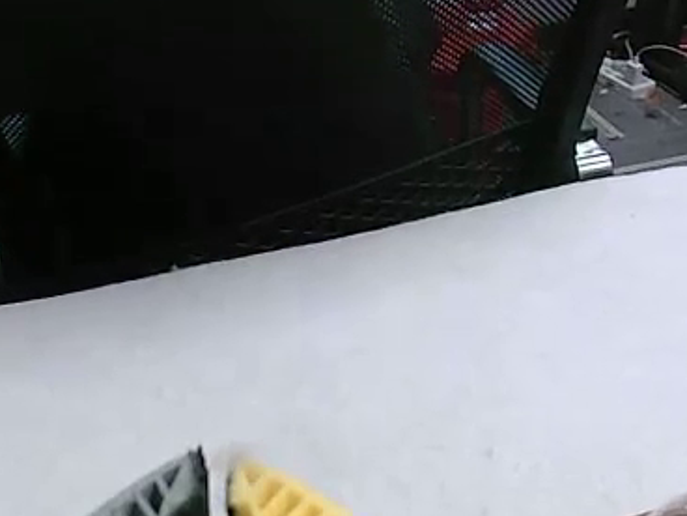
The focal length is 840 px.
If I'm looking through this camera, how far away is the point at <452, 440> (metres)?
0.341 m

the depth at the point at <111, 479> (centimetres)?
33.4 cm

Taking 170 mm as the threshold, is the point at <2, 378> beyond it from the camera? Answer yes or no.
yes

